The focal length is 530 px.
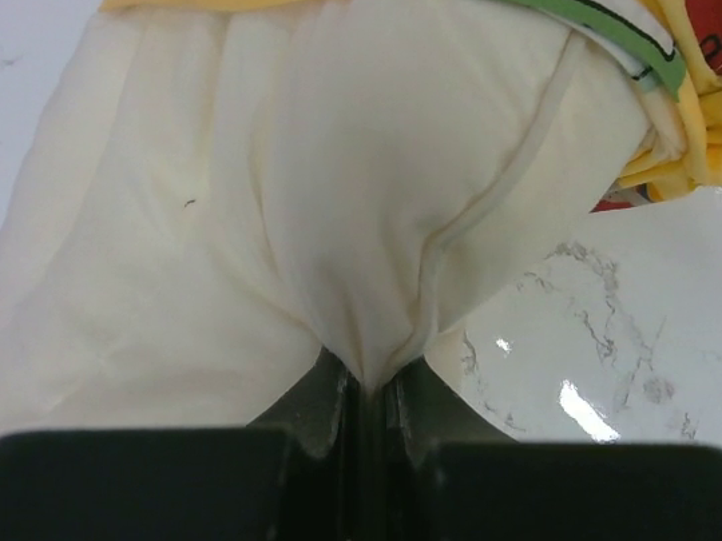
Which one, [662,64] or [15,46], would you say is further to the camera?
[15,46]

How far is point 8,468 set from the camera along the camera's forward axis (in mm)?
34

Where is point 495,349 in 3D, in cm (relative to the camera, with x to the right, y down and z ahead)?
(6.8, 4.0, 26.5)

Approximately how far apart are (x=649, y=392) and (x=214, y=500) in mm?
261

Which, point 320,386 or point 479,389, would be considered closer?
point 320,386

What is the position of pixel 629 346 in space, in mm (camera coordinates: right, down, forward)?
(128, 36, 244)

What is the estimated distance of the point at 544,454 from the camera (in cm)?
3.4

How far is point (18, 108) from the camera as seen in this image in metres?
0.34

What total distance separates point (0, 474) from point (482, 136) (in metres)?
0.10

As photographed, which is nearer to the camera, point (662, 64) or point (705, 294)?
point (662, 64)

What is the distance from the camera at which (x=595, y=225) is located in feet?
0.78

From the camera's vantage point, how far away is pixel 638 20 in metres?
0.09

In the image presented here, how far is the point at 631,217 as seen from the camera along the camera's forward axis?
0.23m

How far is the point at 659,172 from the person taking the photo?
12.5 cm

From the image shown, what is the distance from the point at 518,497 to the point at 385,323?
0.07m

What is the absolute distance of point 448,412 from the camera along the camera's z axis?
8.2cm

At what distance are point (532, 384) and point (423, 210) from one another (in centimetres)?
18.0

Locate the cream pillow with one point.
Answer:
(256, 197)
